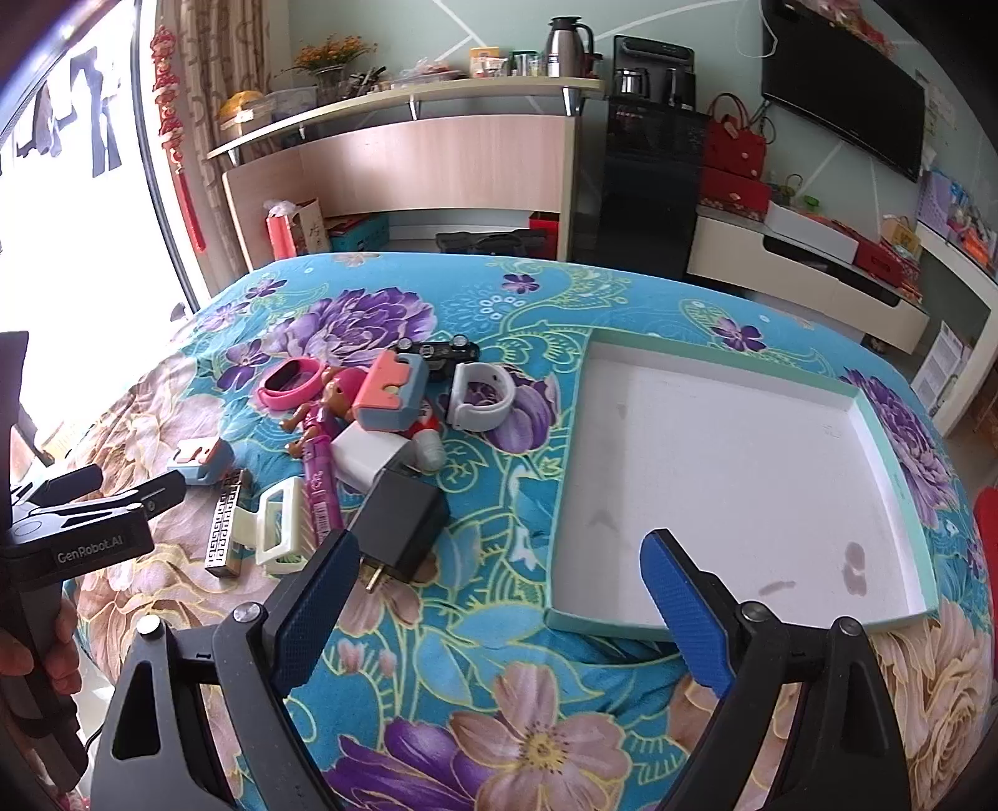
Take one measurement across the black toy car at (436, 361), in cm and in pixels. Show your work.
Physical size: about 3.0 cm
Edges: (435, 341), (437, 380)
Size in the image = sqrt((437 - 435)^2 + (380 - 341)^2) = 39 px
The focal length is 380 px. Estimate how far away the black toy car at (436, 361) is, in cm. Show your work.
Depth = focal length * physical size / size in the image = 380 * 3.0 / 39 = 29.2 cm
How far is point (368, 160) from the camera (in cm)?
122.8
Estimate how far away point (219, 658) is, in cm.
4.9
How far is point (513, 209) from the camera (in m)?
1.329
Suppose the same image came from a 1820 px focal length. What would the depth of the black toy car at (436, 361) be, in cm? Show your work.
Depth = focal length * physical size / size in the image = 1820 * 3.0 / 39 = 140.0 cm
